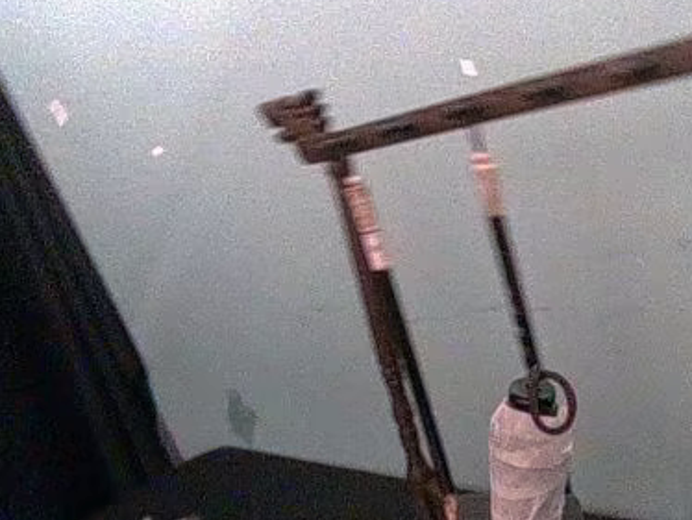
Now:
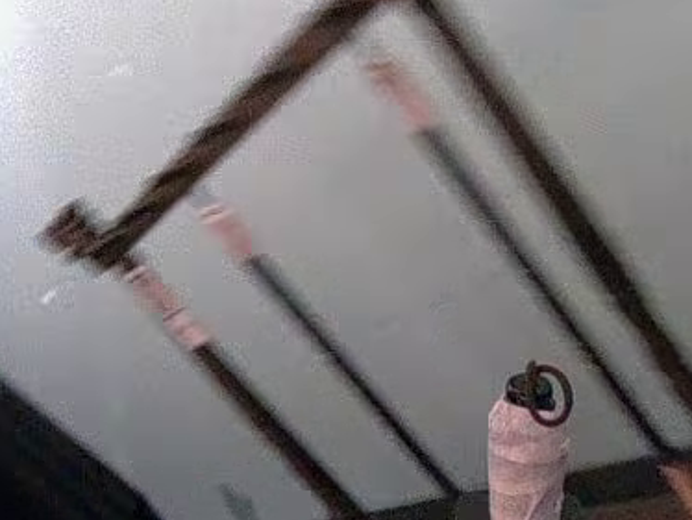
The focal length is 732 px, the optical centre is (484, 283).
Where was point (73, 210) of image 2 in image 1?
[311, 97]
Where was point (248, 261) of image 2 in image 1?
[492, 217]
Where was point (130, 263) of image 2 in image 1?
[345, 168]
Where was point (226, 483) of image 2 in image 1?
[240, 392]
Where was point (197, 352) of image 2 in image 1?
[374, 275]
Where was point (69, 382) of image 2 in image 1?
[130, 234]
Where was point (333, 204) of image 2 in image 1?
[501, 183]
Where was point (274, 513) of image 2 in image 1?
[273, 437]
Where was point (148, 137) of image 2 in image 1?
[347, 49]
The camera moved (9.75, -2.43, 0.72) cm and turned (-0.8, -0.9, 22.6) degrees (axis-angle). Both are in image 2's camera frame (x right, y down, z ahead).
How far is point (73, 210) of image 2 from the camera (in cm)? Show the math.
In image 1: (311, 97)
Lens distortion: small
With the camera's turn undone = (311, 97) rotated by (0.8, 0.9, -22.6) degrees = (262, 166)
Parallax in x = 262 - 73 = 189 px
Pixels from centre = 262 - 484 = -222 px
Depth = (focal length × move right - pixels from centre × move ahead) / parallax = (732 × 9.75 - (-222) × 0.72) / 189 = (7137 - (-159.84)) / 189 = 7296.84 / 189 = 38.6 cm
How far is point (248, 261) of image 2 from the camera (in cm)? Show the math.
In image 1: (492, 217)
Lens distortion: small
With the camera's turn undone = (492, 217) rotated by (0.8, 0.9, -22.6) degrees = (475, 207)
Parallax in x = 475 - 248 = 227 px
Pixels from centre = 475 - 484 = -9 px
Depth = (focal length × move right - pixels from centre × move ahead) / parallax = (732 × 9.75 - (-9) × 0.72) / 227 = (7137 - (-6.48)) / 227 = 7143.48 / 227 = 31.5 cm
